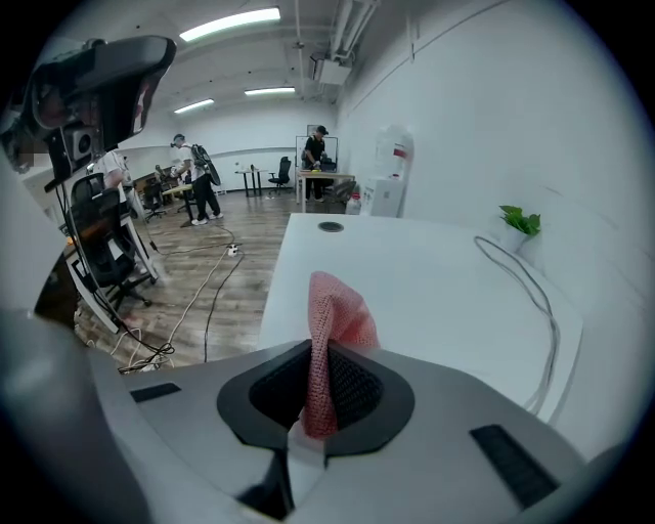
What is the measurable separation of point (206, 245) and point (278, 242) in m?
1.062

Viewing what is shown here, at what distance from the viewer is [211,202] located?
2.570 m

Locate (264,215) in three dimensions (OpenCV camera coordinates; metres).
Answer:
(-1.204, -0.937, 2.880)

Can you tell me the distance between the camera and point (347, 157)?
3149 millimetres

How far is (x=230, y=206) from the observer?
343.7cm

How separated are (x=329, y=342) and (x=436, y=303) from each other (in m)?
0.193

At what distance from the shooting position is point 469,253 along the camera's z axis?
351mm

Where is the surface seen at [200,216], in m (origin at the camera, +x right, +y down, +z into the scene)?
(-2.441, -0.903, 2.471)

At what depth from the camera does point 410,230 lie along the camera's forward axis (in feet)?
1.411

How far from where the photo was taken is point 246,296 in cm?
120.3

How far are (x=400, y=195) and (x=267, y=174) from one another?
16.010 feet

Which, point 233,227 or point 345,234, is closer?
point 345,234

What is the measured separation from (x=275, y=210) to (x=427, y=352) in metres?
3.503

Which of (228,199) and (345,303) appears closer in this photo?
(345,303)

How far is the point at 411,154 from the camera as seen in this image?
3.608 ft

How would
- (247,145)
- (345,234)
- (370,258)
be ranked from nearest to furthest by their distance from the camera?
1. (370,258)
2. (345,234)
3. (247,145)

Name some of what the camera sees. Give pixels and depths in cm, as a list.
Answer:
- cloth [331,317]: 11.1 cm

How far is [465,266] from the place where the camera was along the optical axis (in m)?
0.290
